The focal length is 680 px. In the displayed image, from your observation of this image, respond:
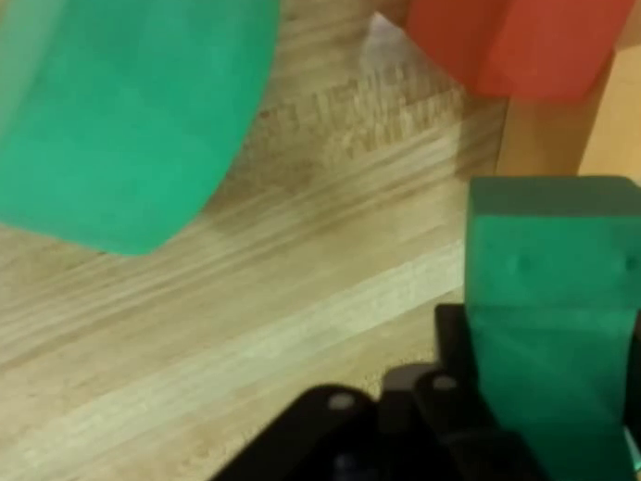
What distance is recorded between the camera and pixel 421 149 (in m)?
0.21

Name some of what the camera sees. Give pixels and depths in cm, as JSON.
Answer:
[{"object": "green half-round", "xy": [113, 108], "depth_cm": 12.6}, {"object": "wooden table", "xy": [150, 387], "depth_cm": 22.5}, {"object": "green block", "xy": [567, 261], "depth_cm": 13.0}, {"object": "red block", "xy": [534, 21], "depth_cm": 14.8}]

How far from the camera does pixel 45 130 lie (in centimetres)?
12.3

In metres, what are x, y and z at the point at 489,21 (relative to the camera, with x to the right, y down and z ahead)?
(0.037, -0.048, 0.148)

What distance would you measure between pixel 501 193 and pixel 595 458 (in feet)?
0.20

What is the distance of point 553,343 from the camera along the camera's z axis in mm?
135

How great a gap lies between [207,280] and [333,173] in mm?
48

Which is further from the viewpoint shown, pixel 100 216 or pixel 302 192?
pixel 302 192

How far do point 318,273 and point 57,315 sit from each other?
0.247 feet

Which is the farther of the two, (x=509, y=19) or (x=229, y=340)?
(x=229, y=340)

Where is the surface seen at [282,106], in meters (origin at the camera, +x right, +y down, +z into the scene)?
(-0.009, -0.035, 0.182)

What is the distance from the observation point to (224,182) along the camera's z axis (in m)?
0.19

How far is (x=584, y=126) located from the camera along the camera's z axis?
17.5cm

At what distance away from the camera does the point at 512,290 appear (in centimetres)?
13.4

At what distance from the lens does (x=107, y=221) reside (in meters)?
0.14

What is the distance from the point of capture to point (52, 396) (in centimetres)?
21.1

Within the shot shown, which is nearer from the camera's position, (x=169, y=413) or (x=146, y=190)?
(x=146, y=190)
